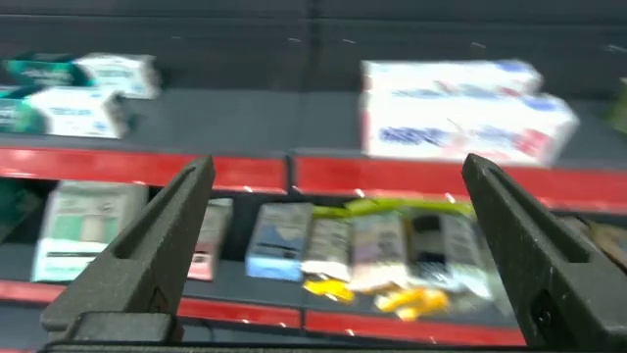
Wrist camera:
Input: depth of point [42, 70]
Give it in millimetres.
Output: 459 millimetres from the camera.
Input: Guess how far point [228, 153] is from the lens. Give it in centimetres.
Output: That's 35.1 centimetres.
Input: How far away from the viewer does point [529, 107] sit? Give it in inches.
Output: 11.8 inches.
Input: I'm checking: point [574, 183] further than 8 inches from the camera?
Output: yes
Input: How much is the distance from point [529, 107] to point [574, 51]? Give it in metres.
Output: They're about 0.355 metres apart.
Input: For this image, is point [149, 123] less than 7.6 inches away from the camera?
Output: no
